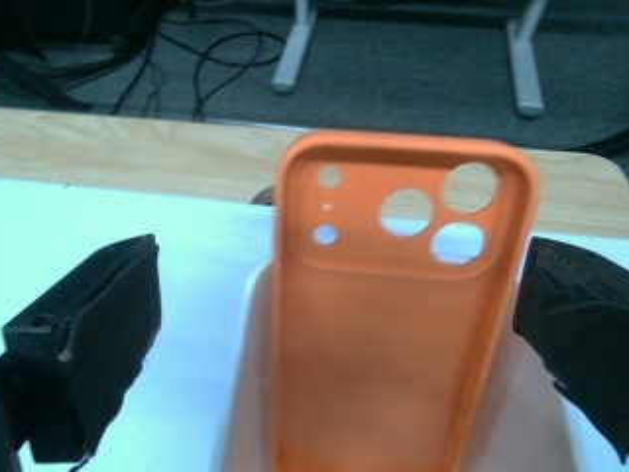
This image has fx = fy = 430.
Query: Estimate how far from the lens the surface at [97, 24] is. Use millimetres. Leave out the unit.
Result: 1359
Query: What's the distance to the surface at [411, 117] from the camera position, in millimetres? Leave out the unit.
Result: 1310
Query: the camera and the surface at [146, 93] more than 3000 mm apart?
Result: no
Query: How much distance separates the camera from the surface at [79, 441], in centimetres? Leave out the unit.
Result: 6.3
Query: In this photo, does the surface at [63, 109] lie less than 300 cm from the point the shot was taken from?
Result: yes
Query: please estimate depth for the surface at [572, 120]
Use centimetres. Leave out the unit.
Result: 130.3
